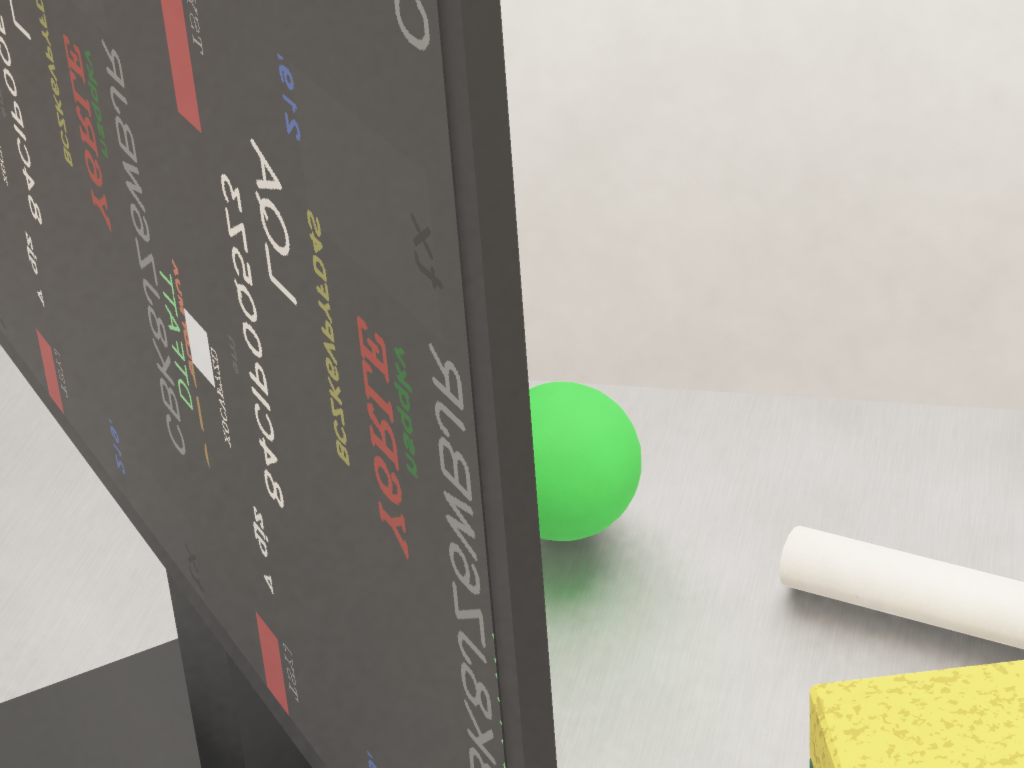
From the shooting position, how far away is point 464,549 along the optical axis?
1.647 feet

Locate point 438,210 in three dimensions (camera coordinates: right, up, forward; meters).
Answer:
(-0.014, 0.034, 0.456)

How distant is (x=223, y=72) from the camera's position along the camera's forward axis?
0.550m

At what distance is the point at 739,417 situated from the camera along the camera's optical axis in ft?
3.458

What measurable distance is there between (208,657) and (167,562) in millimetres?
47

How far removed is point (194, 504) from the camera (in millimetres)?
701

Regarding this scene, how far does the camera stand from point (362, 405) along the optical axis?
1.750ft

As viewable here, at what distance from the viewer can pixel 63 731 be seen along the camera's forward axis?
0.879m

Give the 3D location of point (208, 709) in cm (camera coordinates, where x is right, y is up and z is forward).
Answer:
(-10.6, -11.4, 81.4)

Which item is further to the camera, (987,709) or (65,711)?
(65,711)

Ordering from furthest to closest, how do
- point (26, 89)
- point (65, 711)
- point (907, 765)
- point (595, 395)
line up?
point (595, 395), point (65, 711), point (907, 765), point (26, 89)

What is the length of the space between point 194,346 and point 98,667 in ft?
0.985

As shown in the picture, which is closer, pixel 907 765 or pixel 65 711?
pixel 907 765

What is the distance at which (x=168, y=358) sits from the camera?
676 mm

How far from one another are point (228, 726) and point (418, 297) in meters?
0.350

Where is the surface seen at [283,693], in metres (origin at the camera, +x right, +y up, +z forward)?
(-0.066, -0.090, 0.675)

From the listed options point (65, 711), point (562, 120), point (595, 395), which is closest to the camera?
point (65, 711)

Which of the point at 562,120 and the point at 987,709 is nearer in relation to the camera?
the point at 987,709

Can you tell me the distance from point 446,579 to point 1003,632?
425 millimetres

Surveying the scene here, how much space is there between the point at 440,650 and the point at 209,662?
0.270 meters

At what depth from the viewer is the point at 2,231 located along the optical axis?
829mm

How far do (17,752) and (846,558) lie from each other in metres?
0.328

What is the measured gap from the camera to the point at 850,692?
2.697 feet
